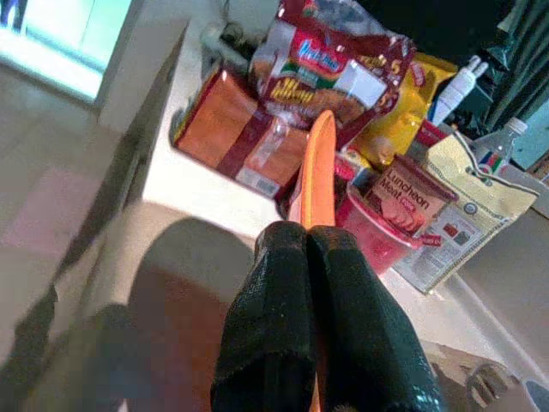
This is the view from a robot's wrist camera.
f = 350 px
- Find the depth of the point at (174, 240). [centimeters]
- ~32.3 cm
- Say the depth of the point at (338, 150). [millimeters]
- ~507 mm
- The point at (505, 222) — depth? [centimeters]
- ~49.0 cm
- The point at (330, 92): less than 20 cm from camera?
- No
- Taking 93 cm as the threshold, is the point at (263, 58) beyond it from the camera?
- No
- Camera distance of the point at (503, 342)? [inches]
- ~21.6 in
